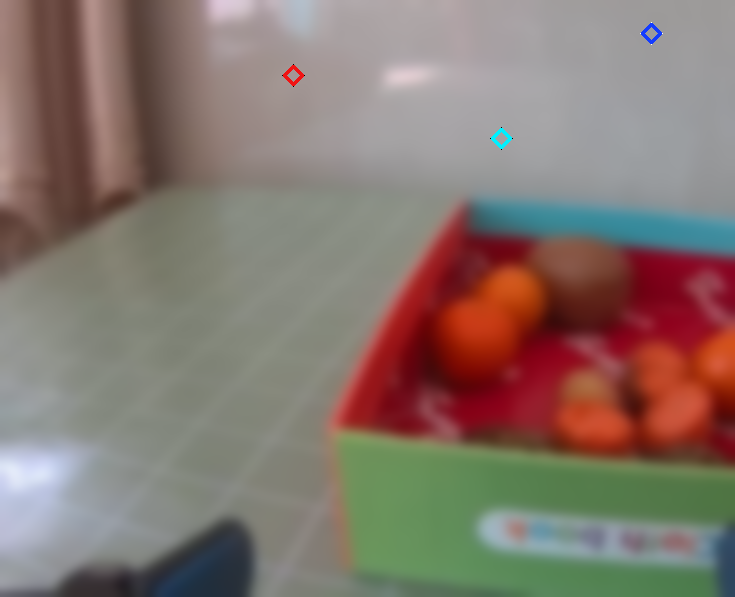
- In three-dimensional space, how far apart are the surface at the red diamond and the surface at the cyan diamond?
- About 21.5 centimeters
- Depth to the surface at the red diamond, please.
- About 67.4 centimeters
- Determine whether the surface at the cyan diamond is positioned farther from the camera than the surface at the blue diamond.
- Yes
